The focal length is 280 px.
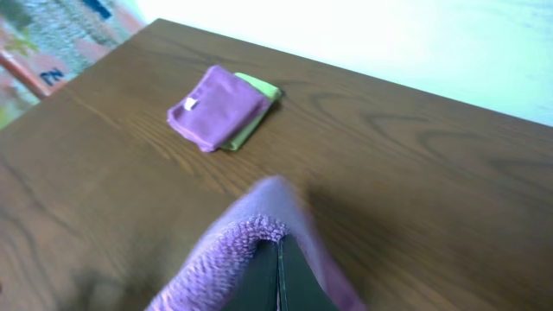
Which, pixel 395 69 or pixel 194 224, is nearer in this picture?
pixel 194 224

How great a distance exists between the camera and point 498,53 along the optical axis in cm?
40.8

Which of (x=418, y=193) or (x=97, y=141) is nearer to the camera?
(x=418, y=193)

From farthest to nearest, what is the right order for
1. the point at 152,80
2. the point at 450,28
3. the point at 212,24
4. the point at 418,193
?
the point at 212,24, the point at 152,80, the point at 450,28, the point at 418,193

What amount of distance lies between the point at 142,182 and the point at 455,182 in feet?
1.627

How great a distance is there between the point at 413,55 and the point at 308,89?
0.191m

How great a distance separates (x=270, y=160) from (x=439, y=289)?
0.946 ft

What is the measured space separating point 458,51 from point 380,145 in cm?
19.1

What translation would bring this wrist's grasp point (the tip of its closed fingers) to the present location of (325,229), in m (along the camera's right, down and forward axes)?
(0.071, 0.069, 0.293)

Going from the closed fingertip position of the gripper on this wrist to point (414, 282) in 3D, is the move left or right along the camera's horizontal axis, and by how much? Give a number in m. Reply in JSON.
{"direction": "right", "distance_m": 0.168}

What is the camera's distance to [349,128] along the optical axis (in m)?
0.479

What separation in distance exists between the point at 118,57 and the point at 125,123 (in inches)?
10.59

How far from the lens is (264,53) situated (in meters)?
0.642

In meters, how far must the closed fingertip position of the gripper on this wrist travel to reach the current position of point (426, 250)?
0.331

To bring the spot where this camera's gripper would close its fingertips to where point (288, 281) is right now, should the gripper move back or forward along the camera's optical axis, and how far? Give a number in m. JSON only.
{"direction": "back", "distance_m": 0.031}

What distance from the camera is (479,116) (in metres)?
0.450

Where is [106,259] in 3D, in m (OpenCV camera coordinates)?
(-0.250, 0.157, 0.415)

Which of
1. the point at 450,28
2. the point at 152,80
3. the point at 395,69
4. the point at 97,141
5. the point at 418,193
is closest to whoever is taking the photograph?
the point at 418,193

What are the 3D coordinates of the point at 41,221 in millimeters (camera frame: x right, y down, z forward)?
(-398, 115, 475)

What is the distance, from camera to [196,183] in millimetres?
467

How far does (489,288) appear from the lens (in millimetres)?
316

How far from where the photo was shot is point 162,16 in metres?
0.846

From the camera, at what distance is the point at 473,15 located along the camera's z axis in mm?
396

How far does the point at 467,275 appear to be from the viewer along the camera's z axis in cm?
32.8

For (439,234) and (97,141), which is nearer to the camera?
(439,234)

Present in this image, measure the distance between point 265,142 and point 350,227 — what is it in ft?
0.661

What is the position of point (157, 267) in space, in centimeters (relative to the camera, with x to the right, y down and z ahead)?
(-16.5, 16.1, 39.6)
